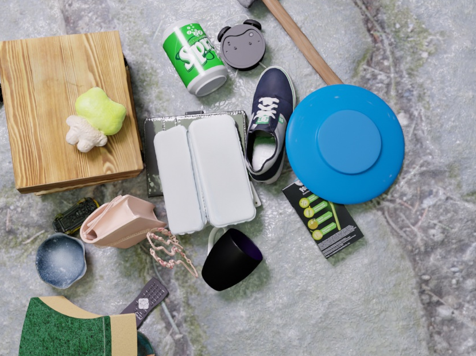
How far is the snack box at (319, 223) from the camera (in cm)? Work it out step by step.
Edge pixels: (297, 180), (342, 249)
True span: about 15.2 cm
Apparent span = sqrt((342 - 297)^2 + (249 - 180)^2) = 82 px
Focal length: about 530 px
Distance from the camera = focal length * true span / apparent span = 530 * 15.2 / 82 = 98.2 cm
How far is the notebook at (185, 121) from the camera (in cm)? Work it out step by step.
Edge pixels: (143, 149), (244, 149)
True span: about 20.0 cm
Apparent span = 244 - 143 = 101 px
Distance from the camera = focal length * true span / apparent span = 530 * 20.0 / 101 = 105.0 cm
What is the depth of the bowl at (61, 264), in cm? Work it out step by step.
Edge pixels: (61, 232), (61, 289)
True span: about 11.4 cm
Apparent span = 289 - 232 = 57 px
Distance from the camera = focal length * true span / apparent span = 530 * 11.4 / 57 = 106.0 cm
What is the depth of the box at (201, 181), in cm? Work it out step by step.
Edge pixels: (194, 119), (220, 228)
True span: about 21.0 cm
Apparent span = sqrt((220 - 194)^2 + (228 - 119)^2) = 112 px
Distance from the camera = focal length * true span / apparent span = 530 * 21.0 / 112 = 99.4 cm
